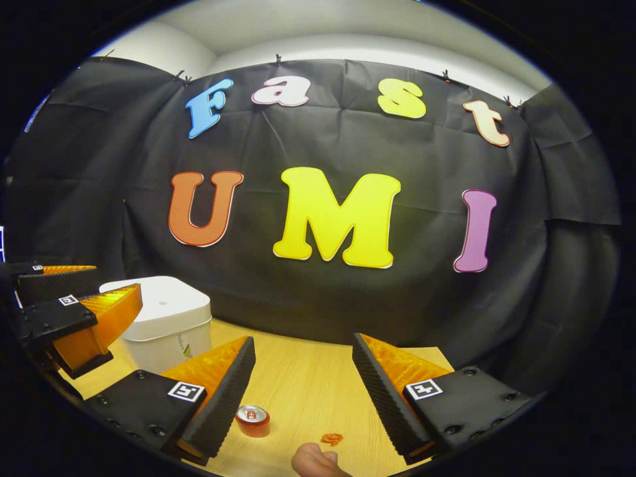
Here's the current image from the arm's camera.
From this vantage point, how far off is the spot at (266, 192)? Use m. No need to be exact.

0.66 meters

Would the spot at (331, 116) be more than 1 meter from the camera in this shot? Answer yes or no.

no

How far from the camera would you say the spot at (271, 331) is? Use m. No need to be exact.

0.69 meters

Quick sanity check: the spot at (350, 344) more than 1 meter out from the camera? Answer yes or no.

no

Need depth of the spot at (188, 173) from the camera. Use m. No need to be exact.

0.69 meters

Measure how far the spot at (271, 331) and the spot at (350, 344) are from each other. Use m. No need to be exact.

0.29 meters

dist the spot at (331, 116) to the spot at (266, 192)? Use m. No need to be exact.

0.42 meters

If I'm looking through this camera, how far away is the spot at (434, 334)? Use m. No need to be exact.

0.61 meters

